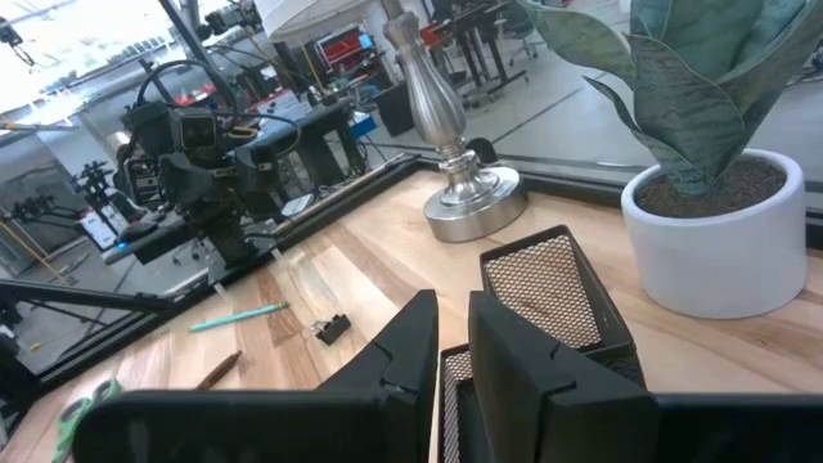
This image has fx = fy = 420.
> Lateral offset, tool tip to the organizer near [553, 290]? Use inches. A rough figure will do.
3 in right or so.
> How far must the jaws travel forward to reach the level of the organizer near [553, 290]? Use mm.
127 mm or so.
